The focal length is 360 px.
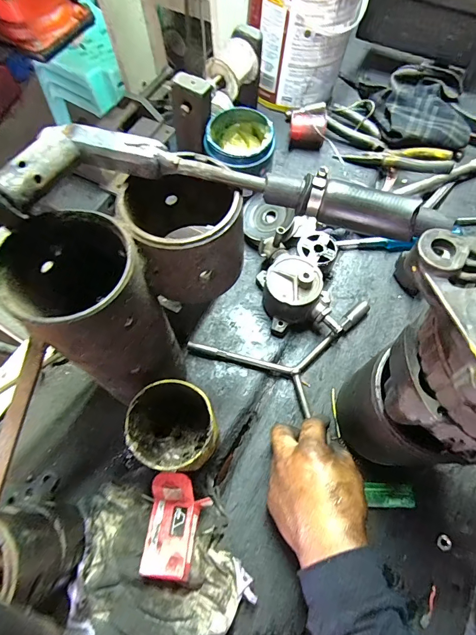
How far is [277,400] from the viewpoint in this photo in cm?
42.9

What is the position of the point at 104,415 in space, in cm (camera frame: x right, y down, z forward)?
(-15.3, 11.3, 41.7)

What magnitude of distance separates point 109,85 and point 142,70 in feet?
1.043

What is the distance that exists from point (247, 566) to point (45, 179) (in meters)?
0.383

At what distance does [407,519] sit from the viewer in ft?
1.254

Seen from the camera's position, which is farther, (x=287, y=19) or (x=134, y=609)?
(x=287, y=19)

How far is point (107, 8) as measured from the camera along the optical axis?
83.9 centimetres

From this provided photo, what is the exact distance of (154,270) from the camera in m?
0.270

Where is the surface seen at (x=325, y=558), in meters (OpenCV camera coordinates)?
(0.069, 0.191, 0.279)

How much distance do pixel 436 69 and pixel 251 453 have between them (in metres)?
0.666

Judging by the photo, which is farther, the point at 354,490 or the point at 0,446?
the point at 354,490

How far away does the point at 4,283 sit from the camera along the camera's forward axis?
9.28 inches

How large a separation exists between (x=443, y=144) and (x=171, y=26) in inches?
50.76

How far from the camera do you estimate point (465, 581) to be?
1.150 feet

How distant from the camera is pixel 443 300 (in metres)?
0.199

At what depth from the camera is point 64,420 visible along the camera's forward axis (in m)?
0.414

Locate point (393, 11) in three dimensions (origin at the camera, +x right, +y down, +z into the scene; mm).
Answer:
(245, -479, 587)

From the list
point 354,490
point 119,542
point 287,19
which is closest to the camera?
point 354,490

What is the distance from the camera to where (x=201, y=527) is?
14.03 inches

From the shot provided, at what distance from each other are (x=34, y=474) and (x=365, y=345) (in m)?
0.407

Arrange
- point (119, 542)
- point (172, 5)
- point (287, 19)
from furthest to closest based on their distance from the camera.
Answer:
point (172, 5) → point (287, 19) → point (119, 542)

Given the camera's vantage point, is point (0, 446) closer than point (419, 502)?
Yes

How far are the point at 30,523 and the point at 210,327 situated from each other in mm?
275
